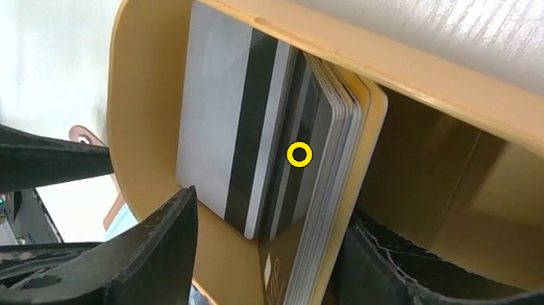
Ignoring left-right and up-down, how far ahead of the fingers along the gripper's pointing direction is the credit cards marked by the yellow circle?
0.4 inches
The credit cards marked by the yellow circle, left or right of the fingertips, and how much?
0.5 inches right
